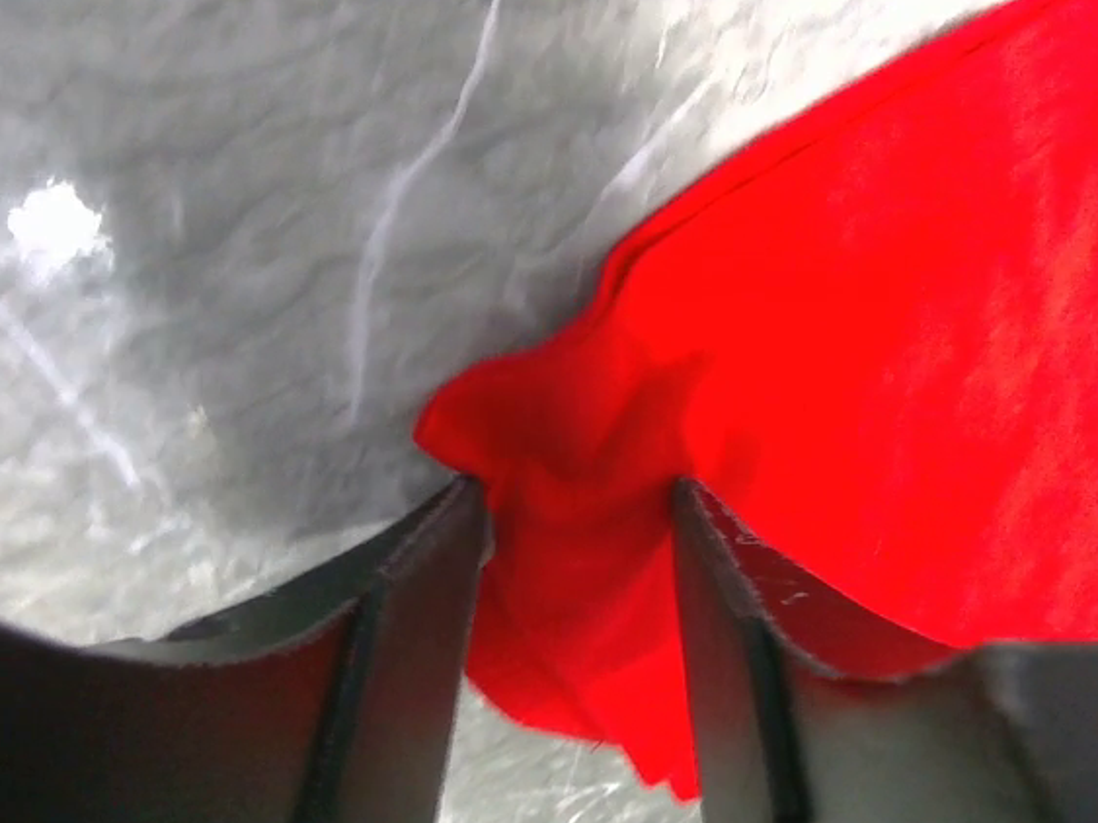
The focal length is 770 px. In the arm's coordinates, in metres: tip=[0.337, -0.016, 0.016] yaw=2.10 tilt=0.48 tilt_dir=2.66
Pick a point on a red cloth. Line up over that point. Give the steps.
Red cloth: at (927, 328)
Spot straight below the gripper: (575, 491)
Error right in the picture ~ 0.073 m
Error up in the picture ~ 0.024 m
Picture right, in the arm's axes = (cos(yaw), sin(yaw)) = (cos(2.10), sin(2.10)) = (-0.505, 0.863)
Picture up, in the arm's axes = (-sin(yaw), cos(yaw)) = (-0.863, -0.505)
Move = error right * picture right + error up * picture up = 0.073 * (-0.505, 0.863) + 0.024 * (-0.863, -0.505) = (-0.058, 0.051) m
New position = tip + move = (0.337, -0.016) + (-0.058, 0.051) = (0.279, 0.035) m
Length of the move = sqrt((-0.058)**2 + 0.051**2) = 0.077 m
Lined up already (within 0.02 m)? 0.077 >= 0.02, so no
